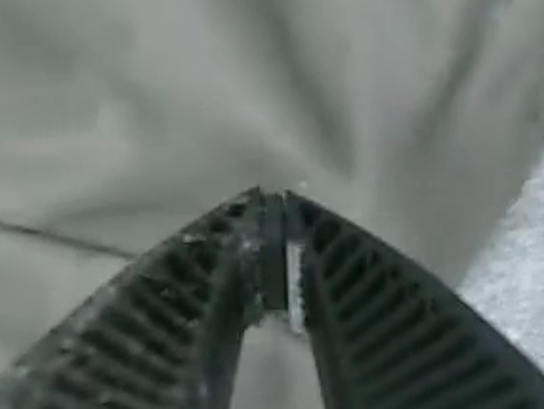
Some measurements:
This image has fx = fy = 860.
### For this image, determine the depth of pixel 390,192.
18.2 centimeters.

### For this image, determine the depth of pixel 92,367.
10.0 centimeters.

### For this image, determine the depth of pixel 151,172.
17.5 centimeters.

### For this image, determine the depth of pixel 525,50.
17.3 centimeters.

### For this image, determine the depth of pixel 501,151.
18.1 centimeters.

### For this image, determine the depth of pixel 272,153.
17.6 centimeters.

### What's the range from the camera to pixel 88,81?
16.8 centimeters.

